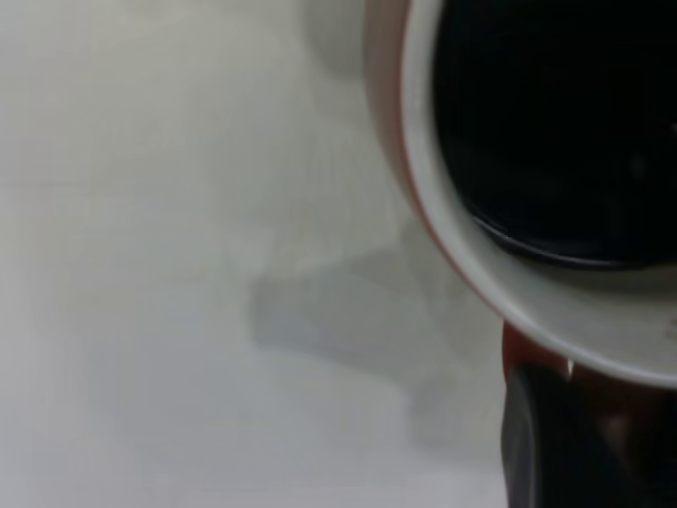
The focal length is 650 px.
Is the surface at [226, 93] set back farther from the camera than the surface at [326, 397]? no
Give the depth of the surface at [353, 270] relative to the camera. 20.7 cm
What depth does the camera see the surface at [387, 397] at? 22.3 cm
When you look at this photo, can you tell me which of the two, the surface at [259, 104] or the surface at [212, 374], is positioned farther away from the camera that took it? the surface at [212, 374]
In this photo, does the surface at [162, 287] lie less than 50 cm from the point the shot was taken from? yes
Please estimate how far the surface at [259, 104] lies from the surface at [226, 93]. 1.0 cm
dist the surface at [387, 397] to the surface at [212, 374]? 6.2 cm
